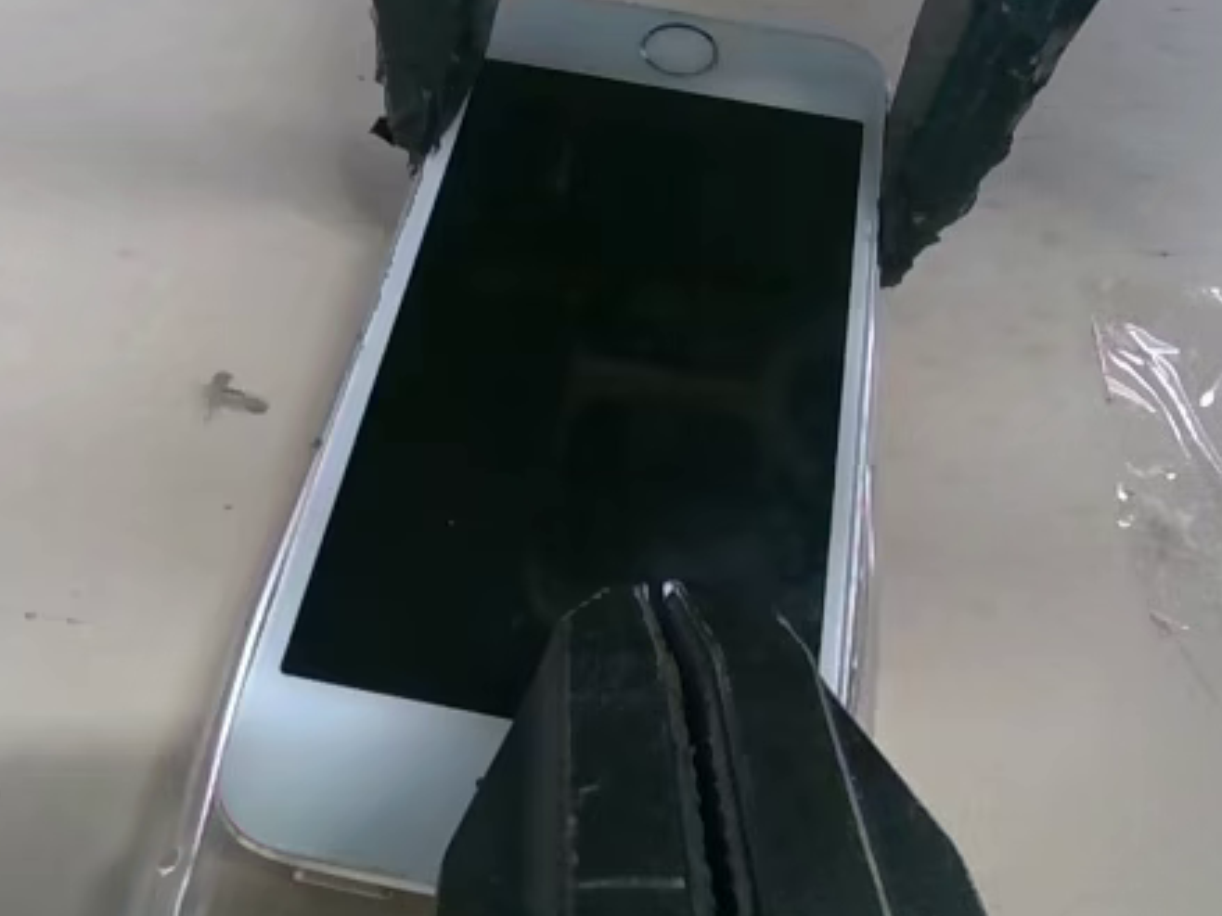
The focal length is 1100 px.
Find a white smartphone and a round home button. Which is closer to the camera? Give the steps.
White smartphone: at (608, 380), depth ≈ 11.7 cm
Round home button: at (677, 48), depth ≈ 14.0 cm
Comparison: 11.7 < 14.0
Answer: white smartphone
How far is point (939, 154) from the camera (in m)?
0.120
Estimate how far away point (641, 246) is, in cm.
12.5
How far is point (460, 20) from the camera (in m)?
0.121
